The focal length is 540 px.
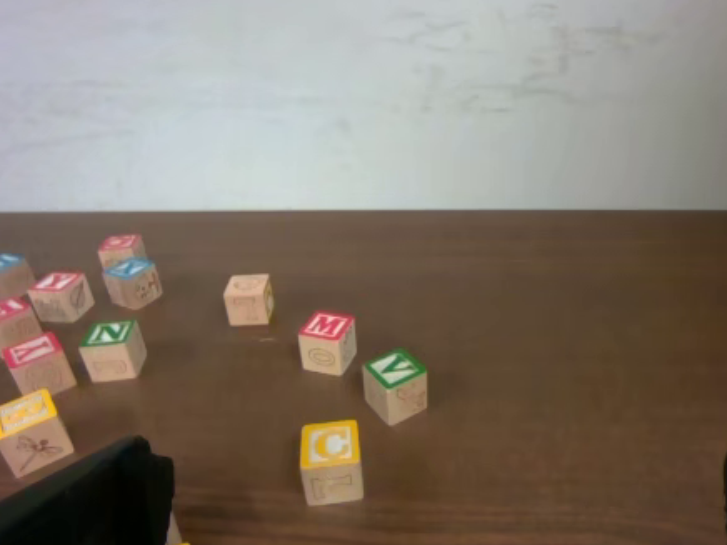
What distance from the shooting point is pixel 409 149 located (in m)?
0.591

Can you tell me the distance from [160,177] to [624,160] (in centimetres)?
52.1

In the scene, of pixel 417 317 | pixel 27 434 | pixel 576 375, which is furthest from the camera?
pixel 417 317

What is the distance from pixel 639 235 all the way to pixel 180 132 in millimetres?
505

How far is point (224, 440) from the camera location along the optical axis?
33.9 cm

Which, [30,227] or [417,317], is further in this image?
[30,227]

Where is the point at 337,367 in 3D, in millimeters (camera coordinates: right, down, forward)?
(-17, 66, 379)

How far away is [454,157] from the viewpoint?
1.937 ft

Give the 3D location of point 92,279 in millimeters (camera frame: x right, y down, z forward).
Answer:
(-248, 6, 527)

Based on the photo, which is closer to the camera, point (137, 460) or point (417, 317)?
point (137, 460)

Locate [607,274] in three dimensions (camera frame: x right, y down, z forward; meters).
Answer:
(0.225, 0.002, 0.478)

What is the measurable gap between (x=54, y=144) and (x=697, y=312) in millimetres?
674

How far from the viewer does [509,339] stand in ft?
1.331

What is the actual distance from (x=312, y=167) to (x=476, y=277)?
0.778ft

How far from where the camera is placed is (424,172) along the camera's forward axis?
1.979 ft

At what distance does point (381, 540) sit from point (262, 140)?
1.480 ft

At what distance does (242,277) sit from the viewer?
445 mm

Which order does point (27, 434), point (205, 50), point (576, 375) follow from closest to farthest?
point (27, 434)
point (576, 375)
point (205, 50)

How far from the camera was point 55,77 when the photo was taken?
596 millimetres

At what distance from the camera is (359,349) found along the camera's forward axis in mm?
407

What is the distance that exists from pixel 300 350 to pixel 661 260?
353mm

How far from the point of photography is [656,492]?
0.276 m

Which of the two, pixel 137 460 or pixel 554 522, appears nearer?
pixel 137 460
